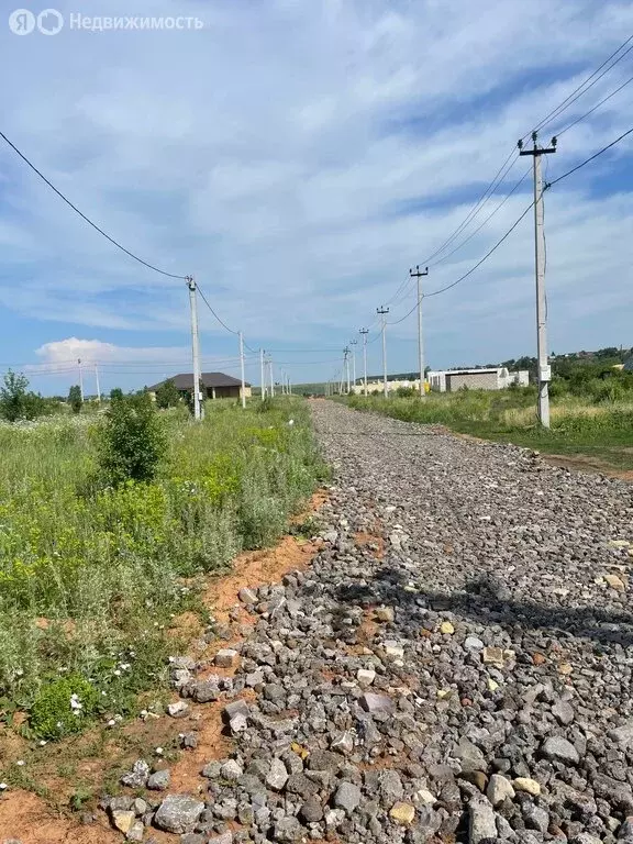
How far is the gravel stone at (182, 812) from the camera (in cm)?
280.9
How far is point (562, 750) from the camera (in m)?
3.150
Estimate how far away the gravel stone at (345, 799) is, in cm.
289.5
